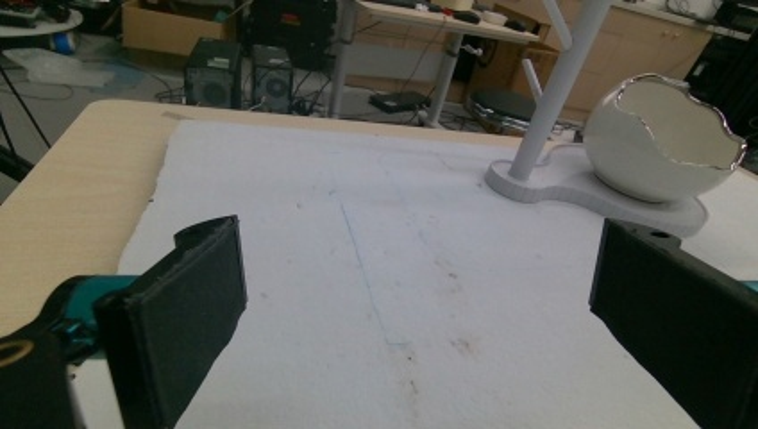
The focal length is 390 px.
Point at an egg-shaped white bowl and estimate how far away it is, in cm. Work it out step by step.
Location: (667, 168)
Opposite edges: (608, 93), (706, 191)
Apparent span = √((706 - 608)² + (191 - 93)²) = 139 px
Real span ≈ 12.5 cm
Depth = focal length · real span / apparent span = 390 · 12.5 / 139 = 35.1 cm
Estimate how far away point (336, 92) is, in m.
1.774
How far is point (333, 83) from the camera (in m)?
1.757
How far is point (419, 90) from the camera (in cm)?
229.8
